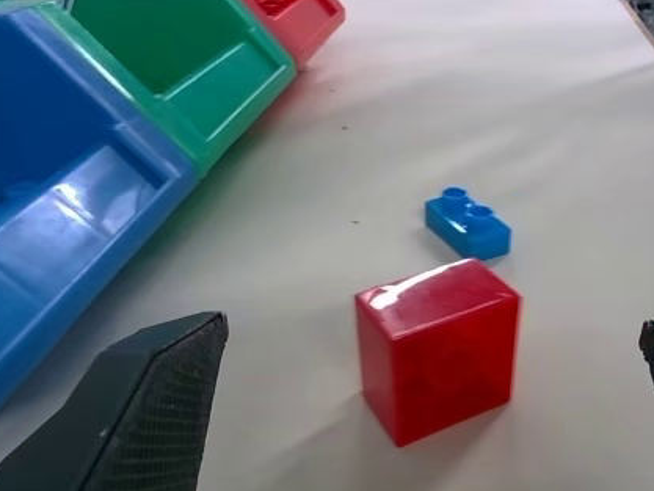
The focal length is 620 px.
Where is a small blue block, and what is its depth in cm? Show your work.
Pixel: (471, 229)
Endpoints: (450, 246), (484, 207)
Size in pixels = sqrt((484 - 450)^2 + (246 - 207)^2) = 52 px
True size ≈ 1.9 cm
Depth = focal length * true size / size in pixels = 620 * 1.9 / 52 = 22.7 cm
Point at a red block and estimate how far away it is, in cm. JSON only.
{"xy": [435, 328], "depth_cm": 13.2}
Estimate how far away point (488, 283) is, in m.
0.143
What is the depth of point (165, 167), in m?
0.193
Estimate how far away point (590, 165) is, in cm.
26.6
